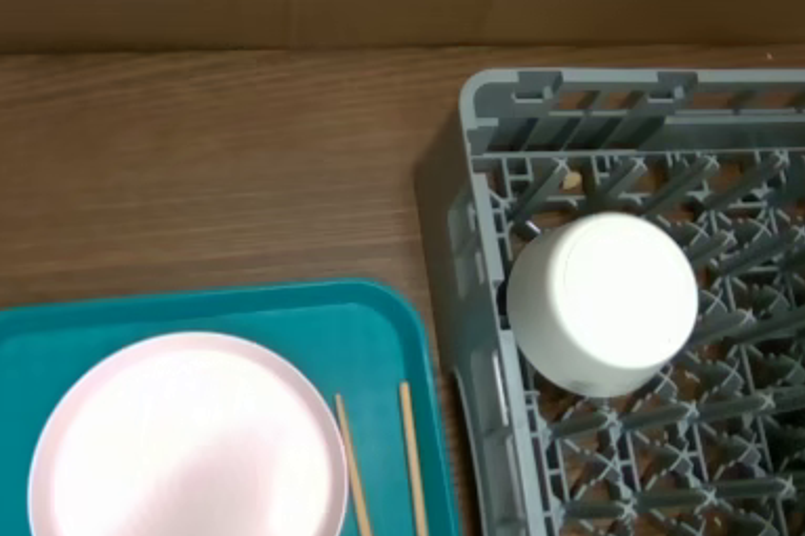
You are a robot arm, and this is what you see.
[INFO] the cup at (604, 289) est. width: 11.3 centimetres
